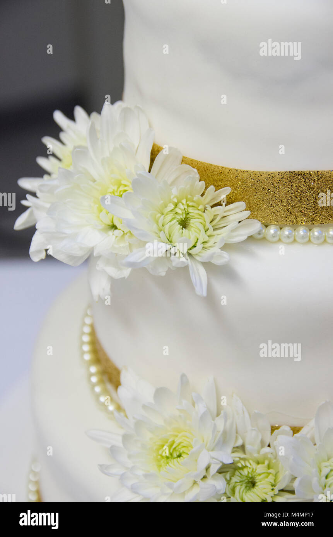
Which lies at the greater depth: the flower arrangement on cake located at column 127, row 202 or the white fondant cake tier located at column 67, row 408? white fondant cake tier
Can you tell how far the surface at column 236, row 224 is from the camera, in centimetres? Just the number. 40.6
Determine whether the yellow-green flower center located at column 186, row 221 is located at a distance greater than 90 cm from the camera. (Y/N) N
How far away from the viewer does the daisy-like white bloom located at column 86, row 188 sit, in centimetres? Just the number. 42.7
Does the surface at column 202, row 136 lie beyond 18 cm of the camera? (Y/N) Y
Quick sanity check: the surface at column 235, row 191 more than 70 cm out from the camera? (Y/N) N
